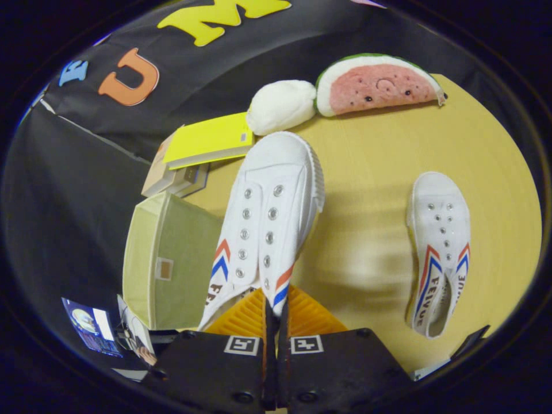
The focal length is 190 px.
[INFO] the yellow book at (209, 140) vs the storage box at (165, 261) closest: the storage box
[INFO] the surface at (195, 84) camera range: 479 millimeters
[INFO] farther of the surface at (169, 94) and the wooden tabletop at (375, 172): the surface at (169, 94)
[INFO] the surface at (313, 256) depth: 268 millimeters
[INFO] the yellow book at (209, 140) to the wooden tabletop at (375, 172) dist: 411 millimeters
